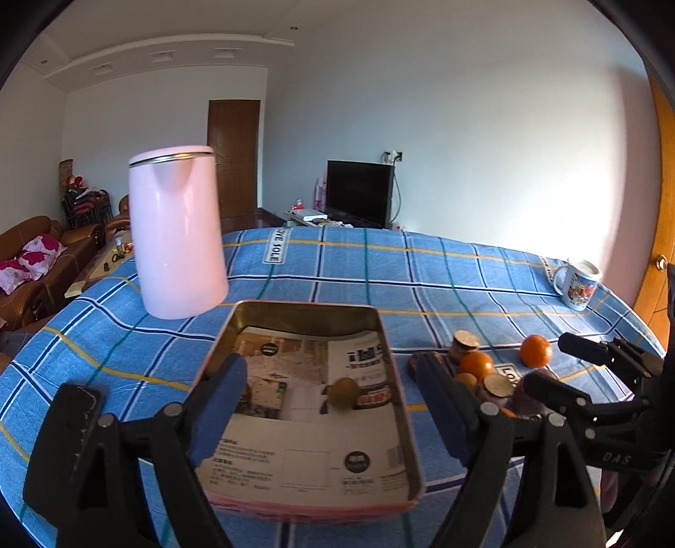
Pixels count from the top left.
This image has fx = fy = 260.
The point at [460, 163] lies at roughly 124.5 cm from the camera.
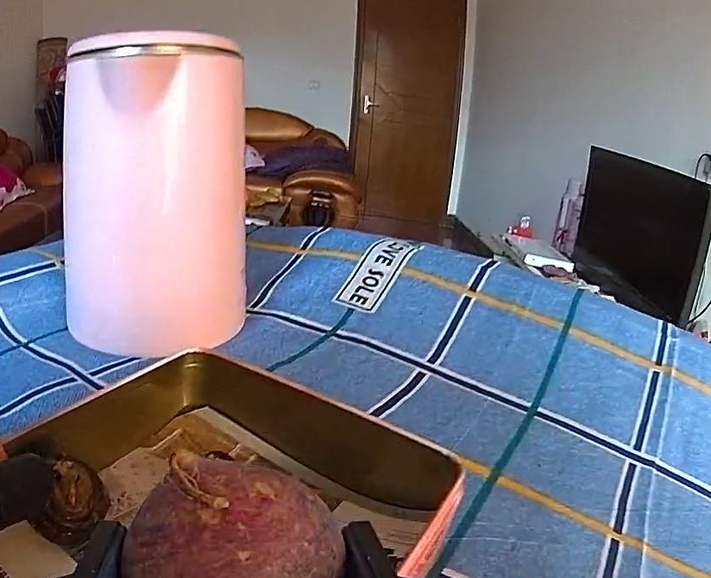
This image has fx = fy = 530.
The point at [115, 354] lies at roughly 32.9 cm from the camera.
